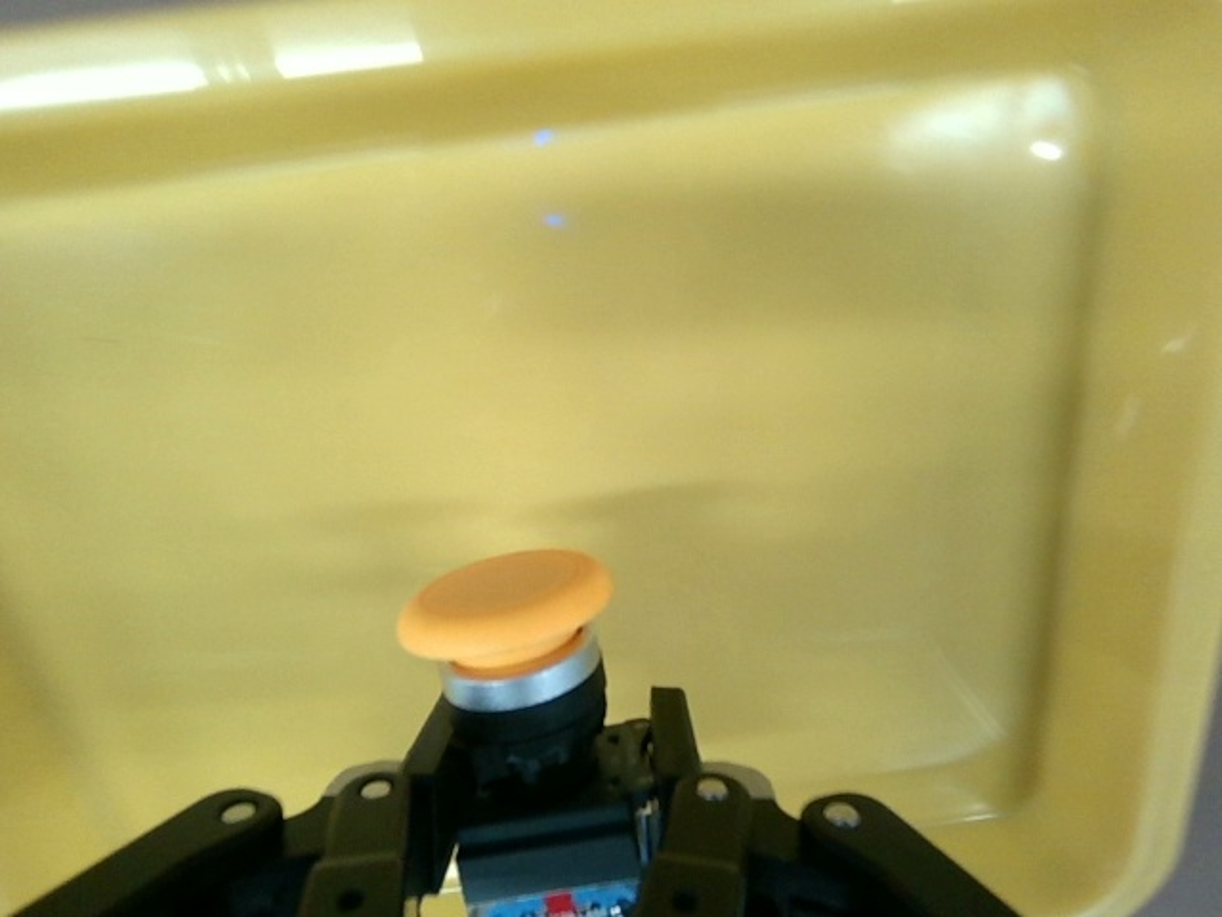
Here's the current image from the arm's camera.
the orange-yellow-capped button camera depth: 139 millimeters.
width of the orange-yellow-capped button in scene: 40 millimeters.
